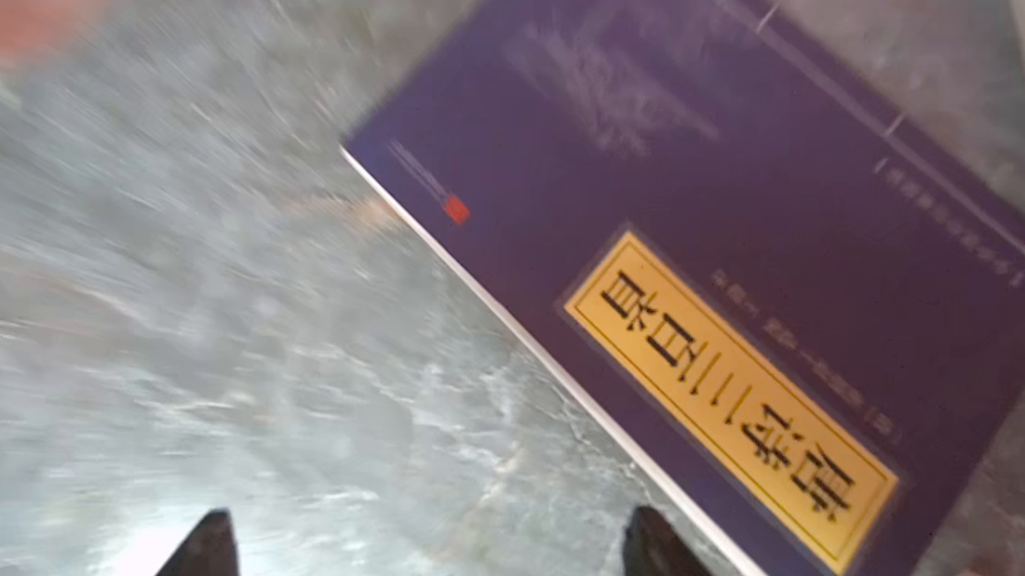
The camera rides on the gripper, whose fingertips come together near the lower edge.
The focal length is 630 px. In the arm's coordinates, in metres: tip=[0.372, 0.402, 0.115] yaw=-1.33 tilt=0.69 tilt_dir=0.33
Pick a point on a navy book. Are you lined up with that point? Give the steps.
Navy book: pixel (699, 247)
Spot straight below the gripper: (448, 449)
Error right in the picture ≈ 0.076 m
Error up in the picture ≈ 0.058 m
Picture right, in the arm's axes = (cos(yaw), sin(yaw)) = (cos(-1.33), sin(-1.33)) = (0.238, -0.971)
Picture up, in the arm's axes = (-sin(yaw), cos(yaw)) = (0.971, 0.238)
Move = error right × picture right + error up × picture up = 0.076 × (0.238, -0.971) + 0.058 × (0.971, 0.238) = (0.074, -0.060) m
Target = tip + move = (0.372, 0.402) + (0.074, -0.060) = (0.446, 0.342) m
Length of the move = √(0.074² + (-0.060)²) = 0.095 m
Lined up (within 0.02 m)? 0.095 ≥ 0.02, so no
